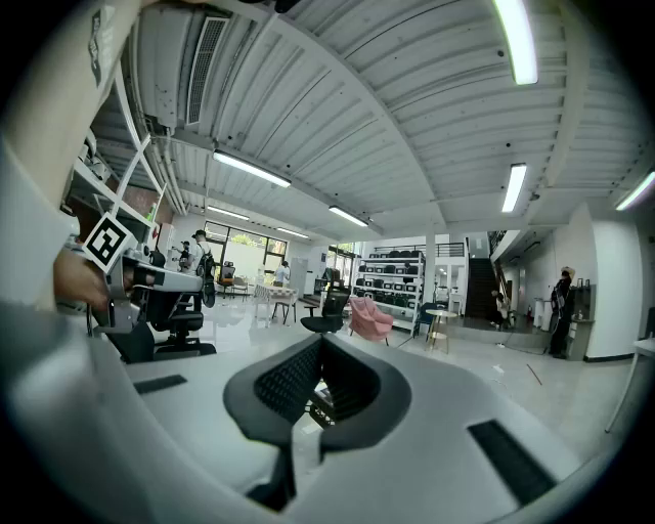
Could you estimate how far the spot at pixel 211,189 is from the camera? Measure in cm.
approximately 316 cm
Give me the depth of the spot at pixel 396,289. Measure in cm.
approximately 379 cm
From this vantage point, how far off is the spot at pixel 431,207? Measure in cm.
approximately 287 cm
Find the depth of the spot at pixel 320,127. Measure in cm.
approximately 155 cm
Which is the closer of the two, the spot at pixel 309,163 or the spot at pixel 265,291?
the spot at pixel 309,163
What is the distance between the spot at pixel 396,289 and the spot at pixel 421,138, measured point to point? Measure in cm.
approximately 334 cm
